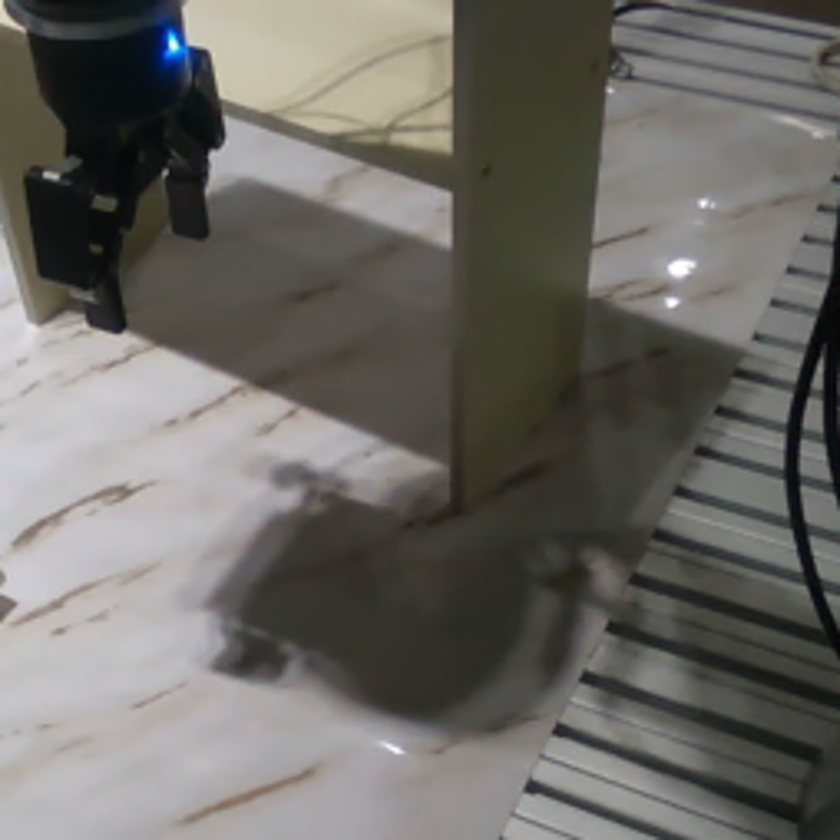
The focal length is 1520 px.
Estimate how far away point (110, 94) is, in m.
0.717
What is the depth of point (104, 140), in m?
0.741
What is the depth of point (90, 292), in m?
0.790
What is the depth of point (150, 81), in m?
0.720
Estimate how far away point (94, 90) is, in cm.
71.6
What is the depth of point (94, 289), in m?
0.784
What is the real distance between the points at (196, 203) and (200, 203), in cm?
0.2
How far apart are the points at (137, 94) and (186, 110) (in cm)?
10.7
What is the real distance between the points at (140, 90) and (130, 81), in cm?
0.7
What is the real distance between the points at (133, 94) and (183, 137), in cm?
7.5
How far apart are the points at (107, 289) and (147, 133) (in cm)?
8.1
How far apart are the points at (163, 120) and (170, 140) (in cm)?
1.0
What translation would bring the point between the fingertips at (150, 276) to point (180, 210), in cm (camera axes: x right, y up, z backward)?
1.5, 4.0, -1.4
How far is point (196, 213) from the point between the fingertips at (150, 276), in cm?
4.6
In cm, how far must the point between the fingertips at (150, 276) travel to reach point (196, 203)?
4.9
